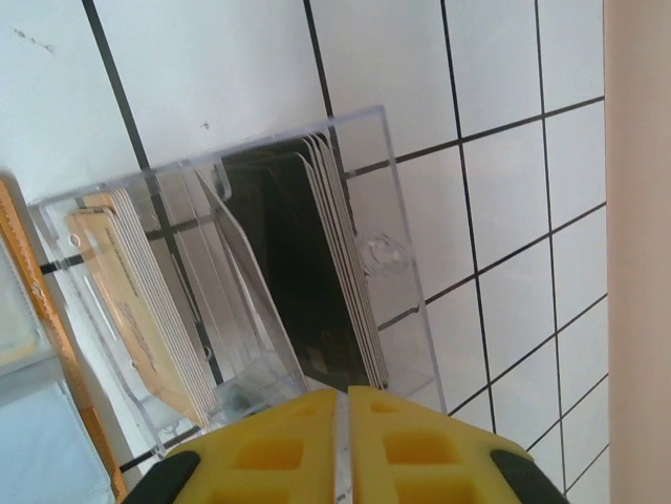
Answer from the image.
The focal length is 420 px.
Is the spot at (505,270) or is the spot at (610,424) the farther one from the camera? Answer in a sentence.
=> The spot at (610,424) is the more distant one.
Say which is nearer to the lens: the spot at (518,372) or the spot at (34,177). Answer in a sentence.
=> The spot at (34,177) is closer.
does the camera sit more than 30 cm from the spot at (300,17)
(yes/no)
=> no
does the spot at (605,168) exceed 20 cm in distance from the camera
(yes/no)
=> yes
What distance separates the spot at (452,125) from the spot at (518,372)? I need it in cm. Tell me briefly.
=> approx 22.4 cm
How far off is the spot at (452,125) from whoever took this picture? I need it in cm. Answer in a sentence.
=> It's about 27.6 cm away.
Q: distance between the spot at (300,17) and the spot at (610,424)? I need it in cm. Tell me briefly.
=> Looks like 54.7 cm.
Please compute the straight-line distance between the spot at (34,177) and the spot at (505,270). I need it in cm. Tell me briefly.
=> Looks like 30.9 cm.
